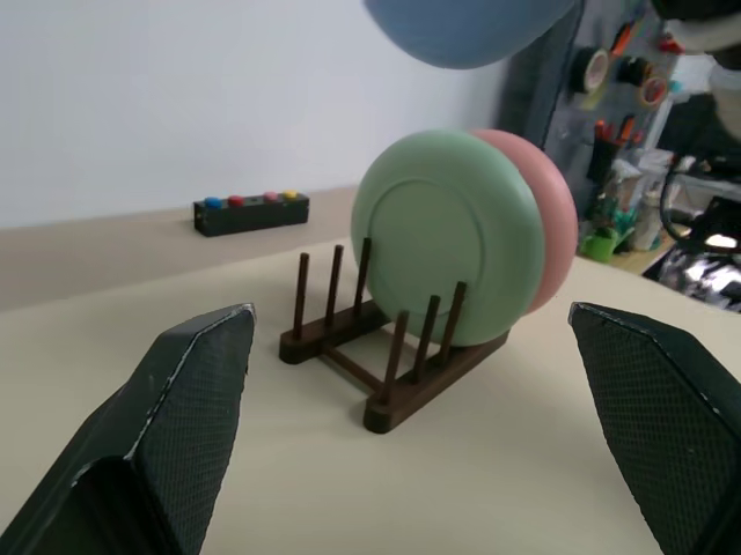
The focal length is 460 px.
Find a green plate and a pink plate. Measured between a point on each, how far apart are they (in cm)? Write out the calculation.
Green plate: at (446, 211), depth ≈ 35.6 cm
Pink plate: at (551, 193), depth ≈ 38.0 cm
Offset across the image ≈ 9.4 cm
Depth offset = 38.0 - 35.6 = 2.4 cm
Straight-line distance = √(offset across the image² + depth offset²) = √(9.4² + 2.4²) = 9.7 cm
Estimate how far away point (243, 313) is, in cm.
9.7
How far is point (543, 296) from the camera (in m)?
0.387
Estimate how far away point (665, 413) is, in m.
0.071
